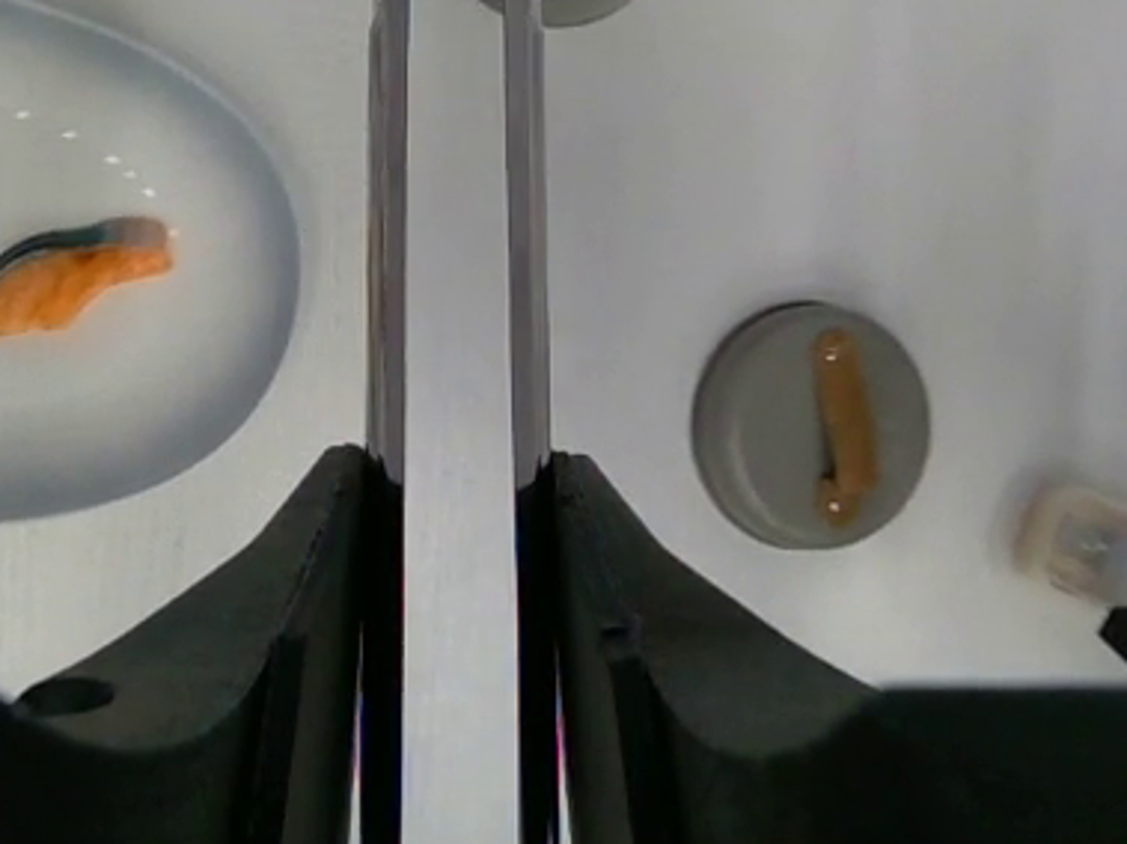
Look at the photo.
Query: Can you confirm whether the grey lid is narrower than 0.17 m?
A. Yes B. No
Result: A
Query: Going from the grey lid at (765, 447) to the tan handle at (851, 476), what are the camera-frame left/right, up/down and forward/back distances?
A. 0.036 m right / 0.012 m down / 0.001 m back B. 0.036 m left / 0.012 m down / 0.001 m back
Result: A
